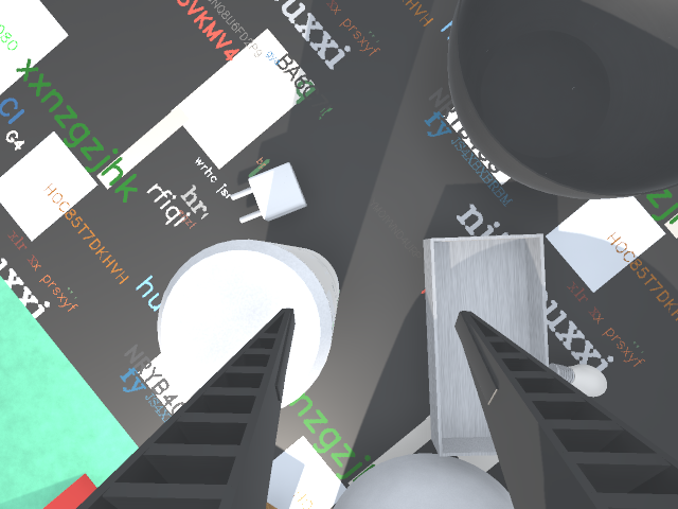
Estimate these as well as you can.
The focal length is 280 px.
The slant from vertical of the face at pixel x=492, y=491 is 7 deg.
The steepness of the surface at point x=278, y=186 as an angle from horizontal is 0 deg.
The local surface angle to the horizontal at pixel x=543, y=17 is 31 deg.
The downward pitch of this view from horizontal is 89 deg.
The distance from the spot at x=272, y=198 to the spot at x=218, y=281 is 12 centimeters.
